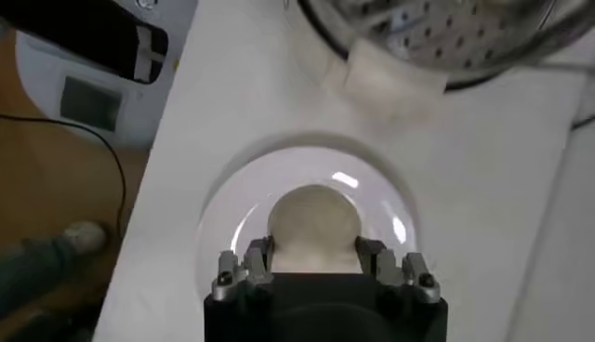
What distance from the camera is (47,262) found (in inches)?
37.15

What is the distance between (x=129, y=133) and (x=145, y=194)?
598mm

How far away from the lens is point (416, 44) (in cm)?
30.2

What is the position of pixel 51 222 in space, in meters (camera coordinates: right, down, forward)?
(-0.950, 0.191, 1.148)

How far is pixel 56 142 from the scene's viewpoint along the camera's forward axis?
1.13m

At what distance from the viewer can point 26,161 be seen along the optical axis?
3.715ft

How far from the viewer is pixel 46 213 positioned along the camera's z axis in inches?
45.12

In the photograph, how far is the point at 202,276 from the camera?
404 mm

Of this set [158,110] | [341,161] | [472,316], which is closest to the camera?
[341,161]

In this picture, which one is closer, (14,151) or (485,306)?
(485,306)

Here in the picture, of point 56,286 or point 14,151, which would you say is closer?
point 56,286

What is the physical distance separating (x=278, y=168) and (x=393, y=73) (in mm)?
210

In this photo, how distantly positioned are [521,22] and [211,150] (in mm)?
389

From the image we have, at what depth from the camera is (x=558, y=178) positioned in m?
0.47

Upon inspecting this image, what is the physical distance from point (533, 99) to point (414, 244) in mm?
291

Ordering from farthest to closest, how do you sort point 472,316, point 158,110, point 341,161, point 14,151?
1. point 14,151
2. point 158,110
3. point 472,316
4. point 341,161

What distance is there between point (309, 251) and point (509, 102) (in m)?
0.42

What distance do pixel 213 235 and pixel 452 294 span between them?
1.203 feet

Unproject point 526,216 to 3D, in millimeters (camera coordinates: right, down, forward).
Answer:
(349, 67, 466)

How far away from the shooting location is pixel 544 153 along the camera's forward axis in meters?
0.47

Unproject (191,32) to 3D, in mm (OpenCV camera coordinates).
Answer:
(-154, -195, 424)

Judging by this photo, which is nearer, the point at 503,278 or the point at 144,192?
the point at 144,192

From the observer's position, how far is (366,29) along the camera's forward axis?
29.6cm
